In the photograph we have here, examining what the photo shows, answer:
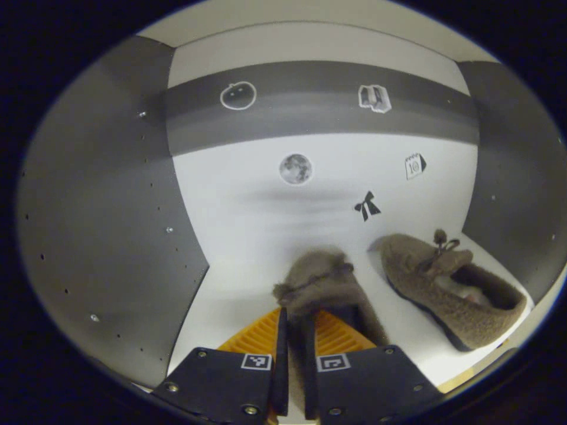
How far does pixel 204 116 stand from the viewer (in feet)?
0.65

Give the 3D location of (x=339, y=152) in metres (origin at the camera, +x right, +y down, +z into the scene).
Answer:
(0.071, -0.087, 0.223)

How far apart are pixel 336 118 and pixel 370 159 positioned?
2.99 inches

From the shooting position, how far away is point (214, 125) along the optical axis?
8.11 inches

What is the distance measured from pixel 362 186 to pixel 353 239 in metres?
0.10

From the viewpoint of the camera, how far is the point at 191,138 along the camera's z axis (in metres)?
0.21

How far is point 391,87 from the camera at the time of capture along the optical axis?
17.6 centimetres

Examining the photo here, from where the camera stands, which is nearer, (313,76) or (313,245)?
(313,76)

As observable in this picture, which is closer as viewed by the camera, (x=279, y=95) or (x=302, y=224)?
(x=279, y=95)

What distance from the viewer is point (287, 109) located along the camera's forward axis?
0.20m

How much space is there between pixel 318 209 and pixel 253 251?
0.13 metres

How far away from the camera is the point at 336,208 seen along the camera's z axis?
26.1 centimetres

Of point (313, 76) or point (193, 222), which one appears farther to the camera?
point (193, 222)

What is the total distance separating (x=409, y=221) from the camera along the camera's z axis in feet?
0.90

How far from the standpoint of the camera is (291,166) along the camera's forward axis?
0.763 ft

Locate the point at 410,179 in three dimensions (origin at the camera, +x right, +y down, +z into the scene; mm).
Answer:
(193, -59, 236)

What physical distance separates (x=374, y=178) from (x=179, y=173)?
273 millimetres

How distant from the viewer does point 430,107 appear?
0.18 meters

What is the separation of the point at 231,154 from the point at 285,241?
0.535 feet

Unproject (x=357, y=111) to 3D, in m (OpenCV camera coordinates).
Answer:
(0.093, -0.150, 0.199)
